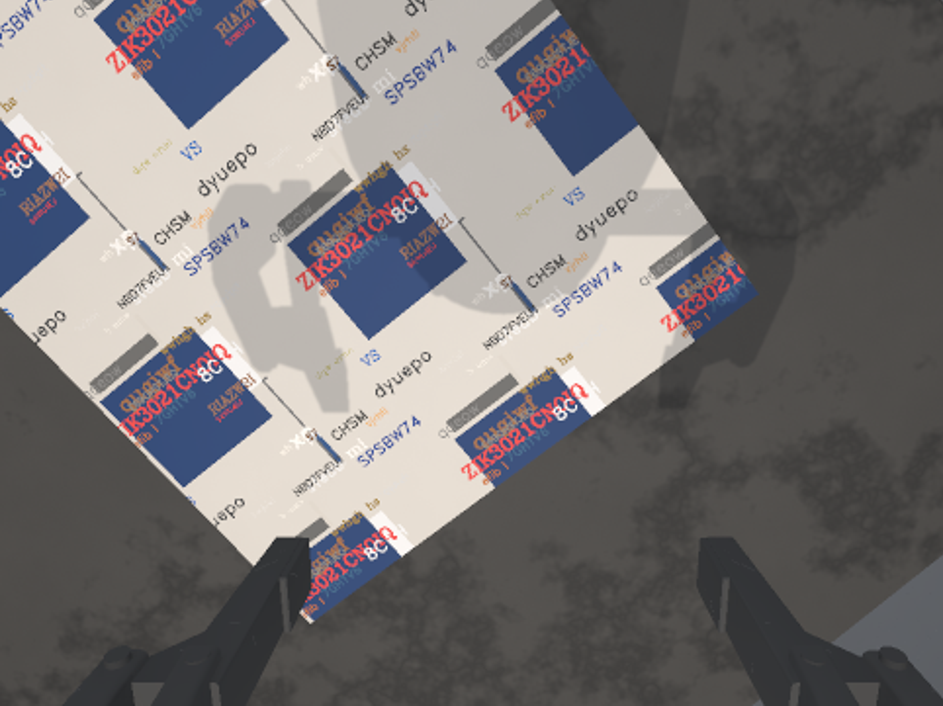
Q: For pixel (x=413, y=354), give the up-or-down offset from the gripper's boresight in the wrist image. Reply in plain English.
A: Moving 39 mm up aligns it.
Q: need to line up on the sheet of paper near (x=333, y=231), how much each way
Reply in plain English.
A: Roughly 58 mm to the left and 82 mm up.
Q: Would you say pixel (x=270, y=351) is less than 50 mm from the gripper's fingertips?
A: No.
Q: How far is it, along the gripper's heading, from the fingertips to the sheet of paper near (x=333, y=231)? Reply in plain English.
A: 67 mm from the fingertips.
Q: Please estimate how far pixel (x=413, y=354) lies ahead of the gripper tips along its pointing axis. Reply in plain English.
A: Close to 67 mm.
